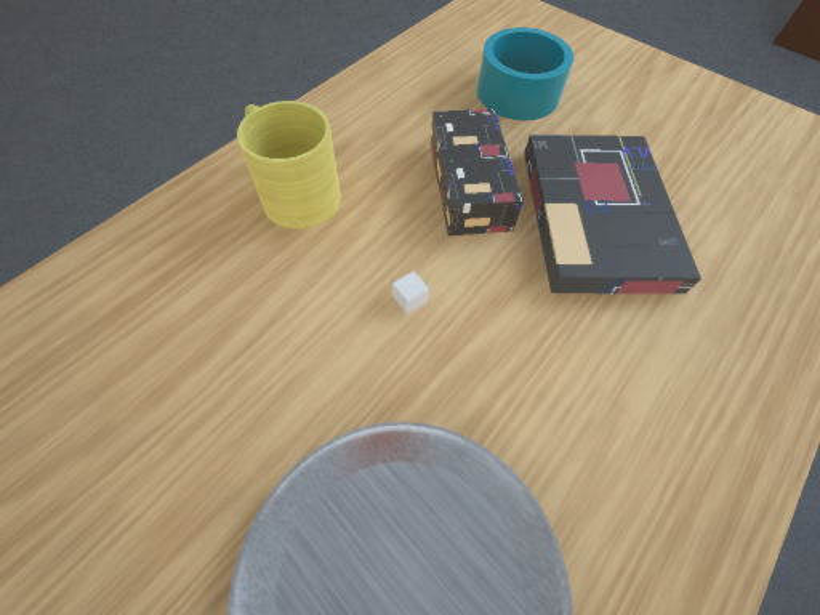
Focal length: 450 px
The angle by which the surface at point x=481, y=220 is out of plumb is 0°.
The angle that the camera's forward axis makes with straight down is 30°.
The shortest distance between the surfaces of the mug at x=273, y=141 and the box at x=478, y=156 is 3.7 inches.
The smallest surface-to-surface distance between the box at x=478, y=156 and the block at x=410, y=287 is 2.4 inches.
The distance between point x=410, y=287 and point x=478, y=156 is 5.6 inches.
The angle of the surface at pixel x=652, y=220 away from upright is 90°.
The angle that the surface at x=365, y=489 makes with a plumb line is 90°.
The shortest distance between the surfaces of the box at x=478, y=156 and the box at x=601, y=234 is 0.9 inches.
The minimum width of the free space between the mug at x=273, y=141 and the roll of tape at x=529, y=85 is 7.8 inches.
